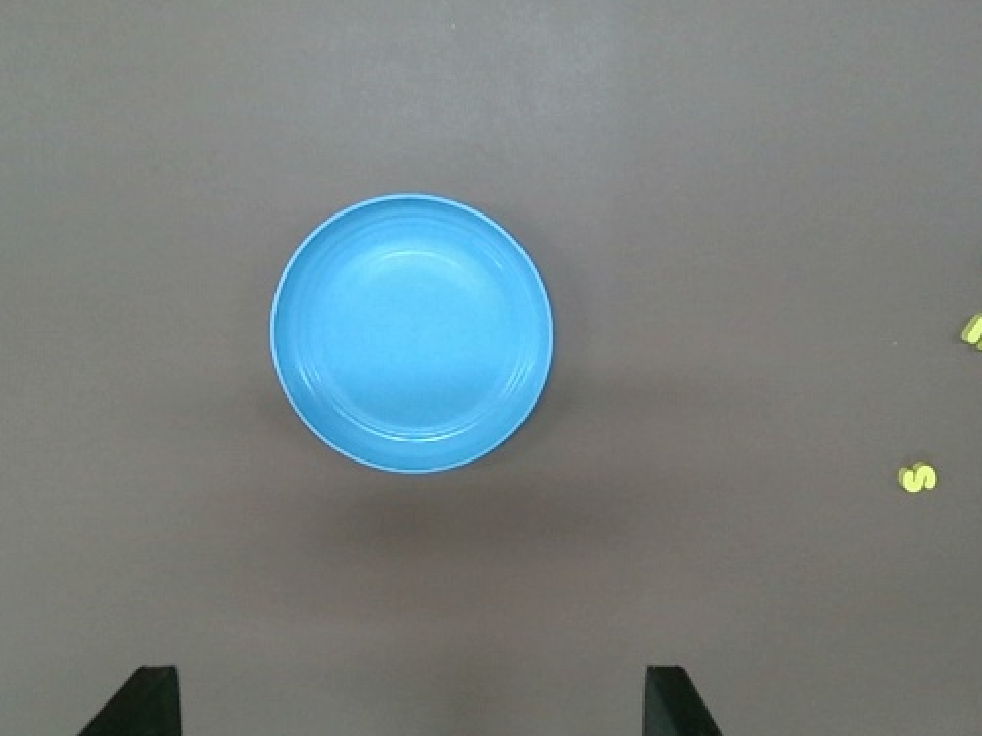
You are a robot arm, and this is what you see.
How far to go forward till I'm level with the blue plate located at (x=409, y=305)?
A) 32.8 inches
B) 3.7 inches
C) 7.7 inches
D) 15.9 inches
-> D) 15.9 inches
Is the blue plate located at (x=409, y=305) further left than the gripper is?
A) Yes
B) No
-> A) Yes
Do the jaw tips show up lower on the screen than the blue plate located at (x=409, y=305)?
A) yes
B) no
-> A) yes
